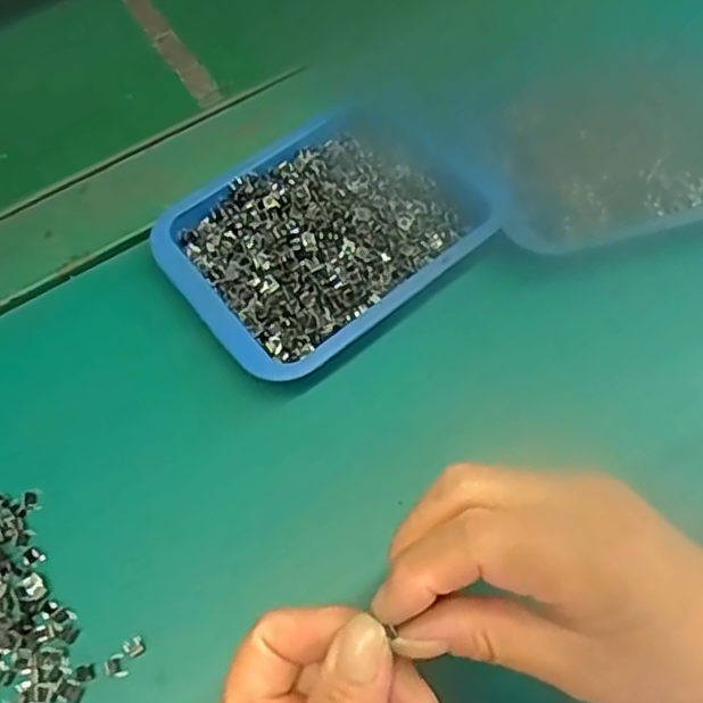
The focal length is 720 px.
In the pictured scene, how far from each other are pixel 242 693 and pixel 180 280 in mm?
195

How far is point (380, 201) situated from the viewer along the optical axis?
14.34 inches

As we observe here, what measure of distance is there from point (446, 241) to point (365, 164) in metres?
0.06

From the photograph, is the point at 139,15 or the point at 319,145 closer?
the point at 319,145

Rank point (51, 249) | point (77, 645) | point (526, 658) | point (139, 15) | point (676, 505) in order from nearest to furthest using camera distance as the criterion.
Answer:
point (526, 658), point (77, 645), point (676, 505), point (51, 249), point (139, 15)

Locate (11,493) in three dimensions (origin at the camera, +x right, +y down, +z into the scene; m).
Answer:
(-0.153, 0.064, 0.326)

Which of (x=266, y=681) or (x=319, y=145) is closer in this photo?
(x=266, y=681)

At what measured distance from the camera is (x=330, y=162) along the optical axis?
383mm

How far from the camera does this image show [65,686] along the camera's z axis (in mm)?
290

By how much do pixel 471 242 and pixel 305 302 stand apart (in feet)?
0.28

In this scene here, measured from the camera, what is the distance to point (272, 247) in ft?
1.17

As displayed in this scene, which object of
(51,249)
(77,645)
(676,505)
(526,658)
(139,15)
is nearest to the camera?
(526,658)

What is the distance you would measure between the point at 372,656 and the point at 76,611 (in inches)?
6.04

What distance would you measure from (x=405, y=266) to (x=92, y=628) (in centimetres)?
21.5

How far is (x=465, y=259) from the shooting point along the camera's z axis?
0.35m

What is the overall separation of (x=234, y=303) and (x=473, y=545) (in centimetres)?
18.6

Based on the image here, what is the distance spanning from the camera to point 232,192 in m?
0.38

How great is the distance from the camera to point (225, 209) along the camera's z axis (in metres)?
0.37

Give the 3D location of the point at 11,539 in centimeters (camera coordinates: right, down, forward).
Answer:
(-14.8, 8.2, 31.4)

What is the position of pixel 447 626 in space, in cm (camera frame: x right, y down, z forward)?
(2.8, 8.1, 21.3)

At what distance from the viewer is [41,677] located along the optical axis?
0.29m

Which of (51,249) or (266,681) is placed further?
(51,249)

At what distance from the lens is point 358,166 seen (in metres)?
0.38
